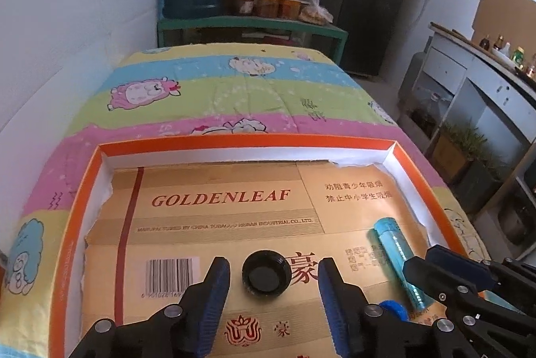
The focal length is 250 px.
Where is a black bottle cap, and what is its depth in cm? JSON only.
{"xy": [265, 269], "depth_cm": 14.8}
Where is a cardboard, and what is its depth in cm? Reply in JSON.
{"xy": [307, 211], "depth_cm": 19.8}
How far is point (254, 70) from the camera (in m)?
0.397
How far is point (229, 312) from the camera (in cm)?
13.7
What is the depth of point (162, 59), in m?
0.413
